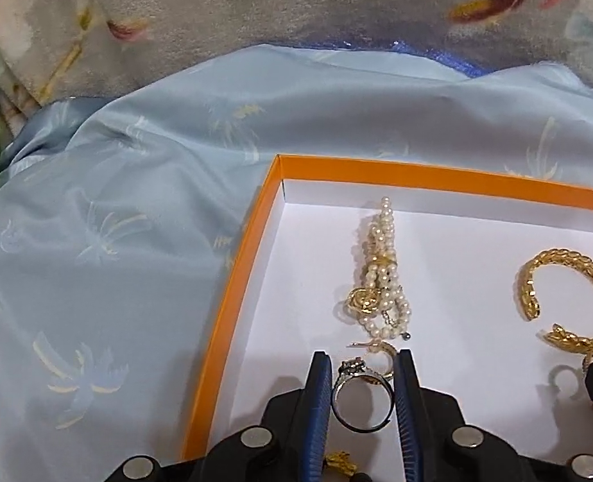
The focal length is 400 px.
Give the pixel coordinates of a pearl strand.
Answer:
(382, 267)

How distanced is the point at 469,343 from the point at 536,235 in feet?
0.259

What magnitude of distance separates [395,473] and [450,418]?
0.053 metres

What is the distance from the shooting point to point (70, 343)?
155 mm

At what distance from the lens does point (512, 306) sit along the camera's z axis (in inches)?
6.15

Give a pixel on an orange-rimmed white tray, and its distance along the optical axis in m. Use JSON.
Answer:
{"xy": [515, 187], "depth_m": 0.175}

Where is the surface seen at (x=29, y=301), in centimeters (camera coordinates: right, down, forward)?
(-14.0, 2.8, 16.9)

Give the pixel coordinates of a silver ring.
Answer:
[361,403]

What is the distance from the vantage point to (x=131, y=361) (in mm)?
152

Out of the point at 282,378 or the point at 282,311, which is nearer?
the point at 282,378

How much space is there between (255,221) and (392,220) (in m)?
0.068

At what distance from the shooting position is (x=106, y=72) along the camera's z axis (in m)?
0.276

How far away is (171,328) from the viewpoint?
0.164 m

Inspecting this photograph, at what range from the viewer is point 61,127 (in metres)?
0.300

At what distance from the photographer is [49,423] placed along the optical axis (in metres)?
0.129

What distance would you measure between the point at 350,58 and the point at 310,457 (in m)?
0.220

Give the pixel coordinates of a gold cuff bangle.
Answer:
[579, 302]

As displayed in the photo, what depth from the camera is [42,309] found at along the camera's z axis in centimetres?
16.6

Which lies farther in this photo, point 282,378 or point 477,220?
point 477,220

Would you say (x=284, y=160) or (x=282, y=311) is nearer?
(x=282, y=311)

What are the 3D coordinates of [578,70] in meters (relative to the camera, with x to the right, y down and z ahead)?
(0.212, -0.138, 0.229)
